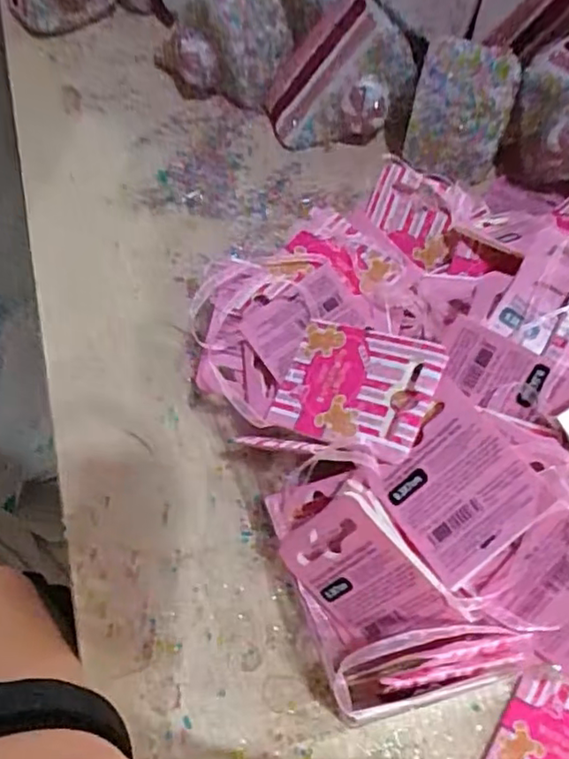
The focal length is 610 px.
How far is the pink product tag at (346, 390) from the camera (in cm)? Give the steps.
Endpoints: (290, 364), (431, 408)
Actual size ≈ 5.3 cm
Size in pixels = √((431 - 290)² + (408 - 364)²) = 148 px
Depth = focal length · actual size / size in pixels = 610 · 5.3 / 148 = 21.8 cm
